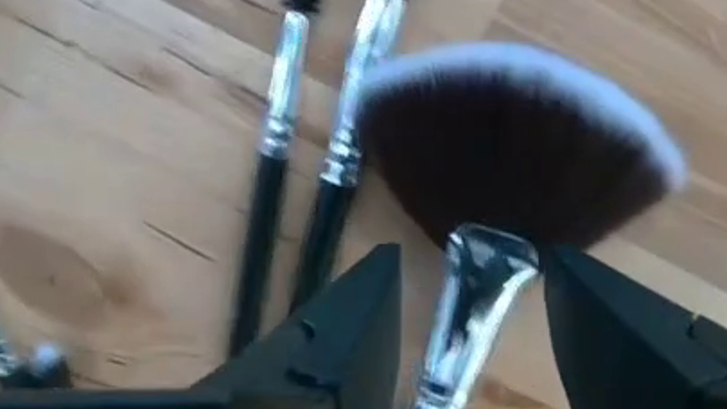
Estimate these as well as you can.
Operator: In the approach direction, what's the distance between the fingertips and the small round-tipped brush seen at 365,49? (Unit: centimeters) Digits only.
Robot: 3.0
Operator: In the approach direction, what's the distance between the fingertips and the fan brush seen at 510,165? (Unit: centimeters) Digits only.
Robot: 2.1
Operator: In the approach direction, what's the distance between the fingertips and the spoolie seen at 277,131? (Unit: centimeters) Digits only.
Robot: 2.5
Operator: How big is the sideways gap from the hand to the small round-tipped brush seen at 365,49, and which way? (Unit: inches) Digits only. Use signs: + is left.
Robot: 0.9
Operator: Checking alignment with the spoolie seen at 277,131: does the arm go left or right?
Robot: left
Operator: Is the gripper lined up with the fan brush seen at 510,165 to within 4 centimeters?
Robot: Yep.
